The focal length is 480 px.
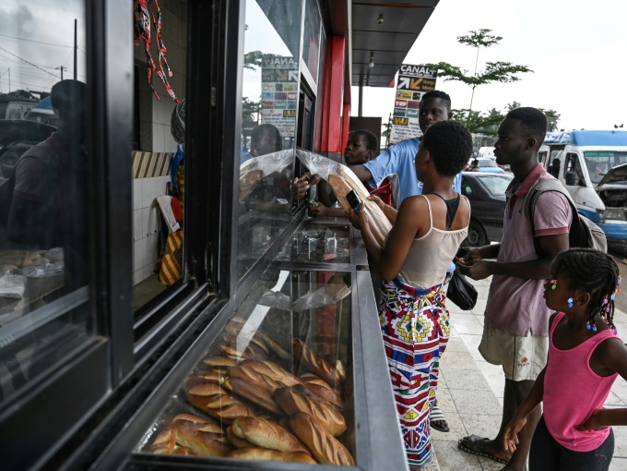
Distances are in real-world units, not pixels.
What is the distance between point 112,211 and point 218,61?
89 cm

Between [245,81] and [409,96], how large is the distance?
296 inches

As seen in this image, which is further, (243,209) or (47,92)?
(243,209)

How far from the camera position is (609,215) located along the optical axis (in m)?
9.13

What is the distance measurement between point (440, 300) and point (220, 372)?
4.79ft

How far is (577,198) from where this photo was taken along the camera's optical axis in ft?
32.6

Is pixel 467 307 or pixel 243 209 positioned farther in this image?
pixel 467 307

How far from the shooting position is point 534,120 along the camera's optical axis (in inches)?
98.6

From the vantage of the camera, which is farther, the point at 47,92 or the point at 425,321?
the point at 425,321

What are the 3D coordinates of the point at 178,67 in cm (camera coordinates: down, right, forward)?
(-190, -153, 554)

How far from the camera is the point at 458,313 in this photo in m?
5.46

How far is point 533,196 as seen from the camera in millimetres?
2397

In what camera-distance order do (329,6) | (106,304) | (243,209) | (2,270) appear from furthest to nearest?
1. (329,6)
2. (243,209)
3. (2,270)
4. (106,304)

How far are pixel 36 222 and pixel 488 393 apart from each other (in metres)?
3.40

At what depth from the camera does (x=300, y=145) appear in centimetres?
423

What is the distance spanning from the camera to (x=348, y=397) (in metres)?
1.27

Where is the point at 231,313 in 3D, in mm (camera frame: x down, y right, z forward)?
(277, -290, 1731)

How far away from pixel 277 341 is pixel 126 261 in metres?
0.85

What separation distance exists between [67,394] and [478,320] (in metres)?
4.96

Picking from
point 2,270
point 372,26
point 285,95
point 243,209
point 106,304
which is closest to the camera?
point 106,304

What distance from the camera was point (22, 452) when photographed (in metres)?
0.71

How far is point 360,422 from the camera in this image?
1103 millimetres

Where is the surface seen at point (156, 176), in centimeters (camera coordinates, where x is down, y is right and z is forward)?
(-66, -177, 551)
